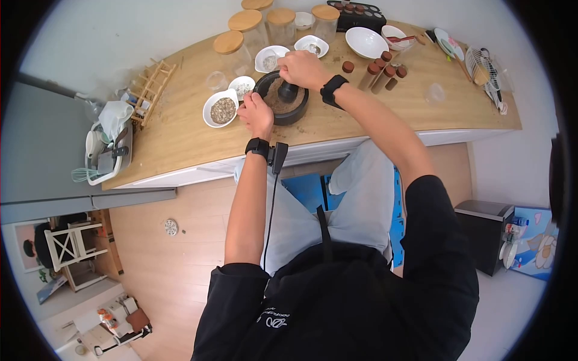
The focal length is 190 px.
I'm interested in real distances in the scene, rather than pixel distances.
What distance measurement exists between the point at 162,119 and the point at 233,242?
55.4cm

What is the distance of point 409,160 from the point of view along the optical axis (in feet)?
0.79

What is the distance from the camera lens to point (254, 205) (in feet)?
1.07

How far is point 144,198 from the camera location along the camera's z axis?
1.37 meters

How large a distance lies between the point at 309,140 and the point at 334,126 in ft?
0.27

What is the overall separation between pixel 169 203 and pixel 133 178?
91.8cm

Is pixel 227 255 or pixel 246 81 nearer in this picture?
pixel 227 255

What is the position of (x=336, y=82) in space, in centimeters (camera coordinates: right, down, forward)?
(10.6, -18.9, 31.0)

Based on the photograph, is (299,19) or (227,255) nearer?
(227,255)

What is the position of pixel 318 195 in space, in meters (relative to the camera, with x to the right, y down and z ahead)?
(0.225, 0.093, 1.113)

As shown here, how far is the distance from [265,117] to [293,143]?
0.14 metres

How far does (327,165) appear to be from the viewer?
1.24 metres

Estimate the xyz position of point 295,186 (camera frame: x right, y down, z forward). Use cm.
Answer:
(9.4, 4.0, 123.0)

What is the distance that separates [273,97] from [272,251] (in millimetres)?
430

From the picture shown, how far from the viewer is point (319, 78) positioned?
32.1 centimetres

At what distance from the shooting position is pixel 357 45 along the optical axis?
46.3cm

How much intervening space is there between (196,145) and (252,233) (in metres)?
0.37

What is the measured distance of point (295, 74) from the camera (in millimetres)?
338

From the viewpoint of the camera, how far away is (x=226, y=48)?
367mm

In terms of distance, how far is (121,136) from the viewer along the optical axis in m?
0.45
